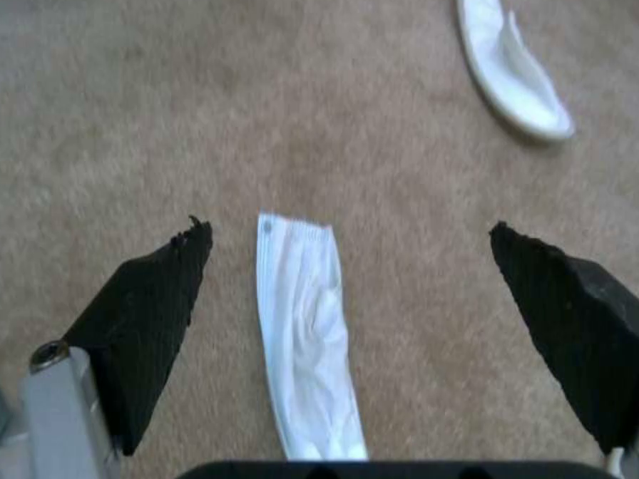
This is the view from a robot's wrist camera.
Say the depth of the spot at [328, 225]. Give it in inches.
11.6 in
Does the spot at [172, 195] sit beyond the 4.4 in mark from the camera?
yes
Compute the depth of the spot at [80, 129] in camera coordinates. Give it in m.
0.276 m
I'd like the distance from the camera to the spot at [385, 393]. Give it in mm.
242 mm
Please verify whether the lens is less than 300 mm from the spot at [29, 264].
yes
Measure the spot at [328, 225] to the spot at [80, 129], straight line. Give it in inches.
8.1 in
